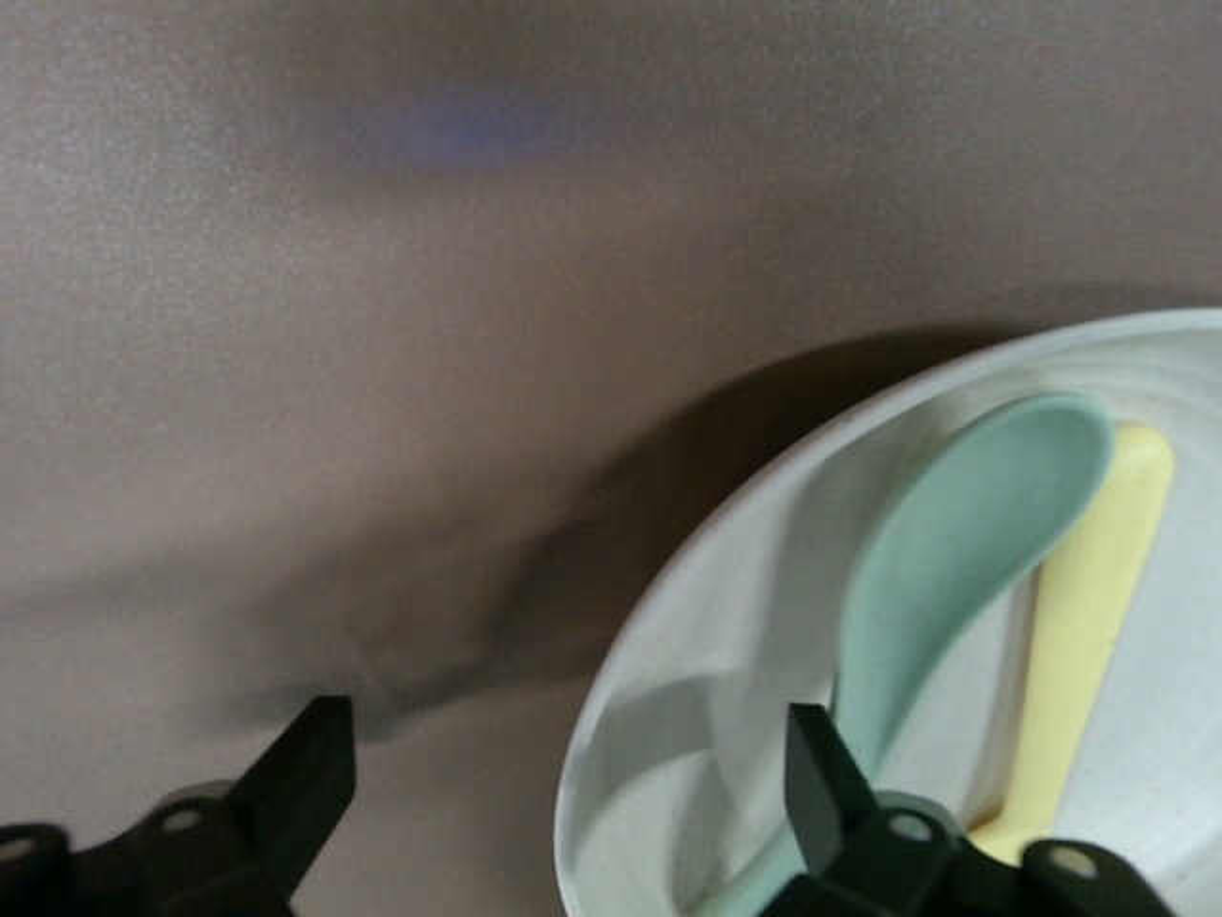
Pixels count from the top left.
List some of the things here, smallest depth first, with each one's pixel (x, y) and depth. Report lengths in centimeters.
- green plastic spoon: [974, 518], 14.4 cm
- yellow plastic utensil: [1085, 589], 15.4 cm
- white bowl: [671, 782], 16.6 cm

